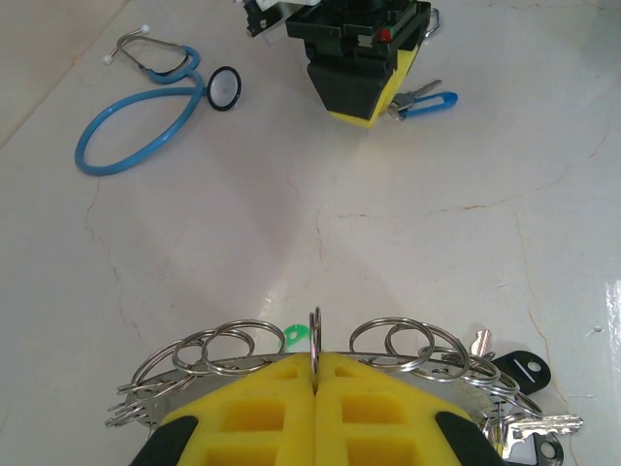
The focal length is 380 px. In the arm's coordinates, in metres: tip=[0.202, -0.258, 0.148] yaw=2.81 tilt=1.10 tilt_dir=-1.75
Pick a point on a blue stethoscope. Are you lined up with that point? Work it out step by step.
Blue stethoscope: at (223, 89)
Where the gripper would land if lowered straight down: (391, 444)
Offset right in the image ≈ -0.134 m
Offset up in the image ≈ 0.338 m
Image right, in the arm's axes = (cos(yaw), sin(yaw)) = (cos(2.81), sin(2.81)) = (-0.946, 0.326)
Image up, in the arm's axes = (-sin(yaw), cos(yaw)) = (-0.326, -0.946)
Move = offset right × image right + offset up × image up = -0.134 × (-0.946, 0.326) + 0.338 × (-0.326, -0.946) = (0.017, -0.363) m
Goal = tip + move = (0.202, -0.258) + (0.017, -0.363) = (0.219, -0.621) m
Length of the move = √(0.017² + (-0.363)²) = 0.363 m
Lined up (within 0.02 m)? 0.363 ≥ 0.02, so no
